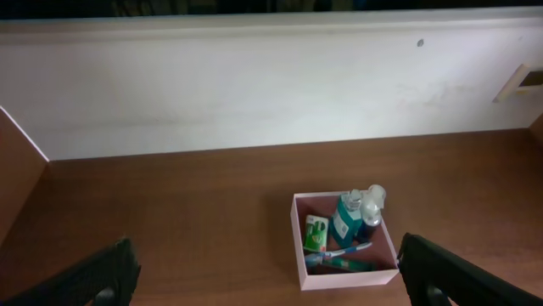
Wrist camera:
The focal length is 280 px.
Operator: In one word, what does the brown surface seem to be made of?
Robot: Wood
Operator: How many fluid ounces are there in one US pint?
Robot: There are 16 US fluid ounces in one US pint.
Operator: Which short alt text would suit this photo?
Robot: A robot gripper's view of a small box of assorted items on a brown surface.
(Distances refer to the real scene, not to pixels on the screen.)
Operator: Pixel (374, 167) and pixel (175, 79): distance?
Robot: About 618 millimetres.
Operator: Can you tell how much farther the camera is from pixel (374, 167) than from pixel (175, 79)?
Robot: About 143 millimetres.
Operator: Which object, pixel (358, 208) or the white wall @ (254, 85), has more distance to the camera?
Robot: The white wall @ (254, 85).
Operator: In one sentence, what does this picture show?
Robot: A small open box holding bottles, a small packet and other slim items sits on a brown surface in front of a white wall, with dark gripper fingers at the bottom edge.
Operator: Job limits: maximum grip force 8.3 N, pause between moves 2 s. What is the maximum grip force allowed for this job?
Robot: The maximum grip force allowed is 8.3 N.
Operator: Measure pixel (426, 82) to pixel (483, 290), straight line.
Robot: About 864 millimetres.
